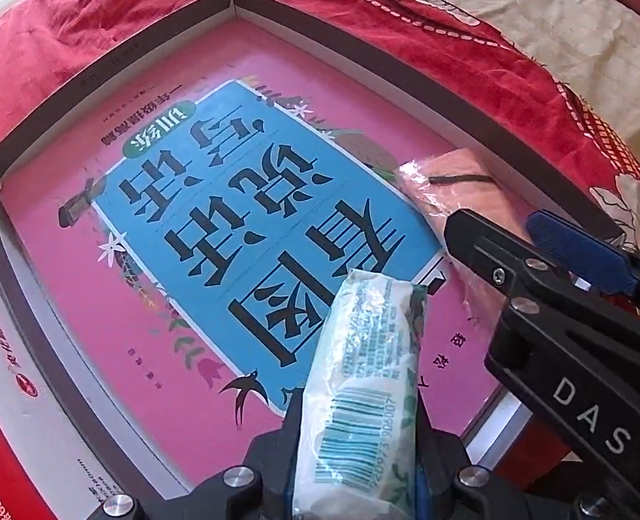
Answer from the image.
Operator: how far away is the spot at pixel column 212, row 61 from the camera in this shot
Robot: 23.5 centimeters.
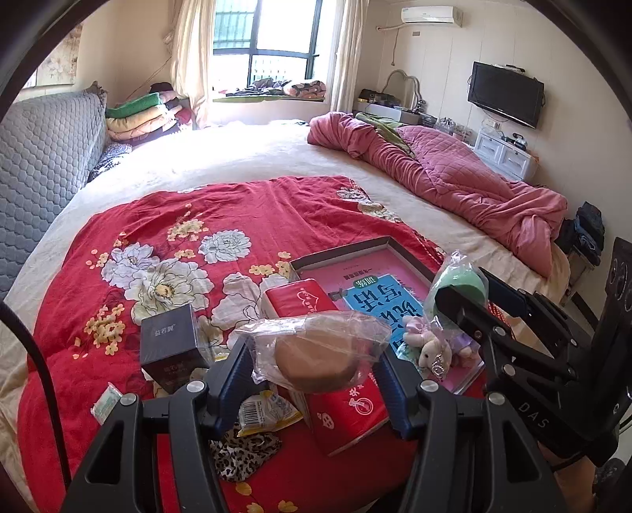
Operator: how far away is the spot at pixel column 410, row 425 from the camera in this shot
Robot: 6.4 centimeters.
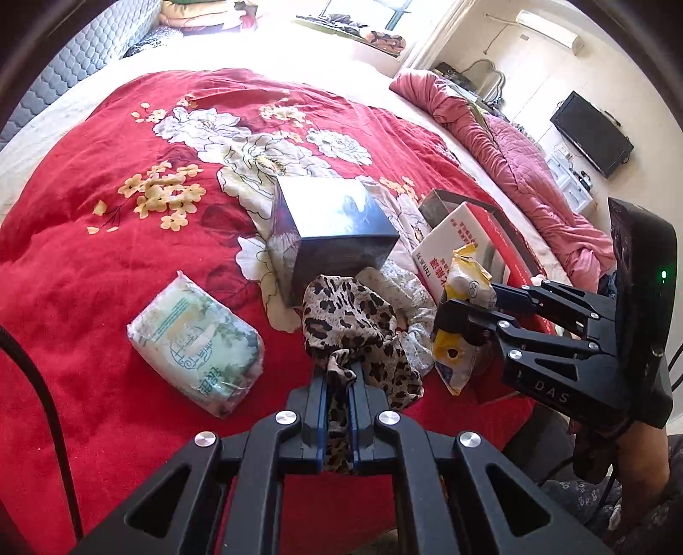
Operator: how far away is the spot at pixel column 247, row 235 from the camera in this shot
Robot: 21.7 centimeters.
